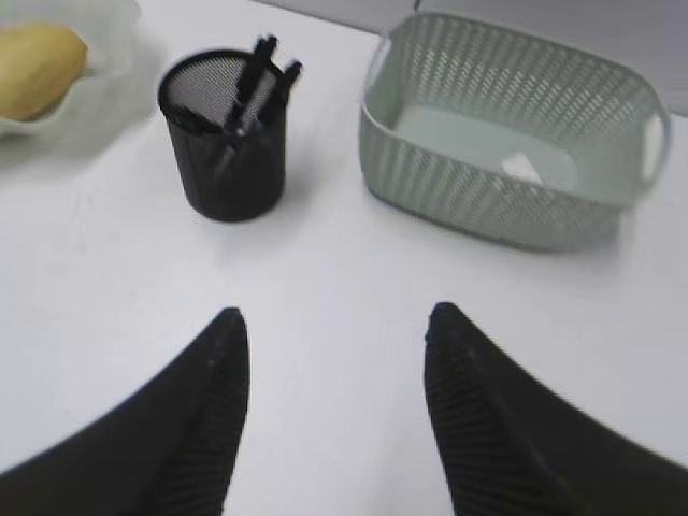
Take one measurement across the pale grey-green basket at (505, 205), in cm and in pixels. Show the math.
True size ≈ 16.6 cm
Edge pixels: (480, 237), (540, 37)
Size in the image = √((540 − 480)² + (237 − 37)²) = 209 px
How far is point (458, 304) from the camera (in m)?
0.367
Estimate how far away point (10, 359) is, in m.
0.317
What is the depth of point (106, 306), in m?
0.340
